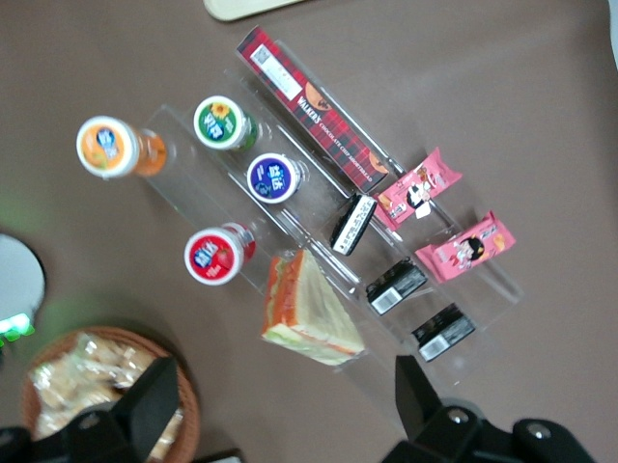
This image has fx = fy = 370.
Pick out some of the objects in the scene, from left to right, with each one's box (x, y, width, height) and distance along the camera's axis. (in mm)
1. brown wicker basket: [21, 326, 179, 137]; 590 mm
2. orange bottle: [76, 116, 91, 62]; 348 mm
3. clear plastic display rack: [145, 71, 376, 355]; 589 mm
4. red plaid cookie box: [237, 27, 151, 166]; 445 mm
5. sandwich: [262, 250, 102, 116]; 343 mm
6. small black box: [329, 194, 48, 62]; 433 mm
7. small black box: [366, 258, 61, 57]; 438 mm
8. pink snack packet: [375, 148, 87, 83]; 498 mm
9. small black box: [412, 304, 63, 58]; 443 mm
10. pink snack packet: [415, 211, 101, 72]; 500 mm

